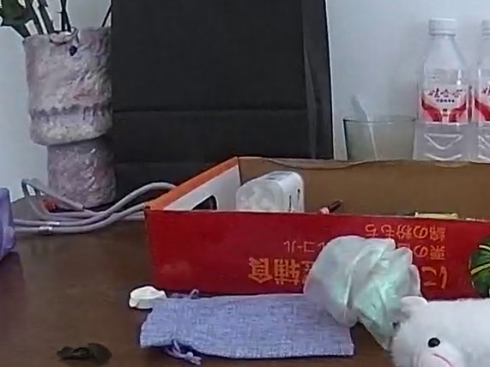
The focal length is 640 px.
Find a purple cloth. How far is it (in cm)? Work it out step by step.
Location: (246, 327)
Endpoints: (140, 331), (339, 324)
Apparent size = √((339 - 140)² + (331 - 324)²) = 199 px
Real size ≈ 13.7 cm
Depth = focal length · real size / apparent size = 640 · 13.7 / 199 = 44.1 cm
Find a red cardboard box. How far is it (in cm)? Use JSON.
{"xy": [203, 245], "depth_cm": 51.0}
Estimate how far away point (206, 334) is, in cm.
43.4
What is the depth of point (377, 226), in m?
0.468
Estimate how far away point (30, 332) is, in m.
0.464
